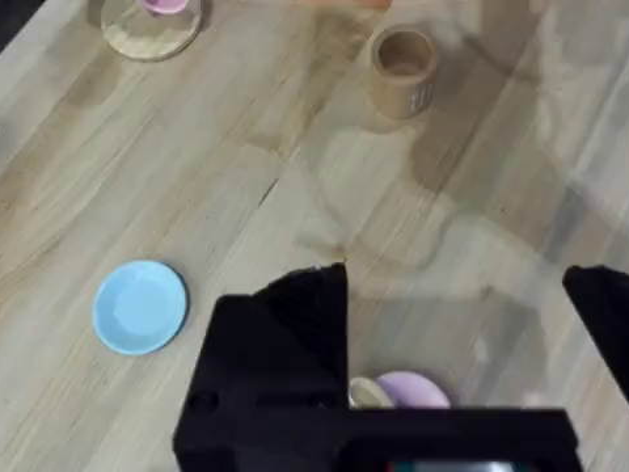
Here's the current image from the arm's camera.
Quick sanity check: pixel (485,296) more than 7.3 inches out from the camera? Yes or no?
Yes.
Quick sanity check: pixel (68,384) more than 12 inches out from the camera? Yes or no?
Yes.
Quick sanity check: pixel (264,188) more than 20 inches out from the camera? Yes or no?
No.
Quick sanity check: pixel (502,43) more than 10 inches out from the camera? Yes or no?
Yes.
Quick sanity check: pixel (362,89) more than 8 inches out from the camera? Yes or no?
Yes.
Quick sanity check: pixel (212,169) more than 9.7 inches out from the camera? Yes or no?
Yes.
